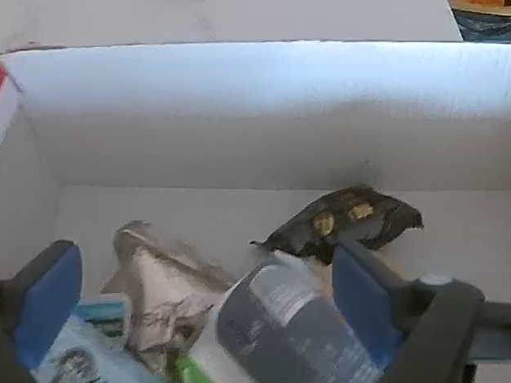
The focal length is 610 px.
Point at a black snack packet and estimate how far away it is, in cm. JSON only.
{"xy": [365, 215], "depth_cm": 27.1}
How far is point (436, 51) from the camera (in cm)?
24.3
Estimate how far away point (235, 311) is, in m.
0.23
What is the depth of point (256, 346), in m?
0.21
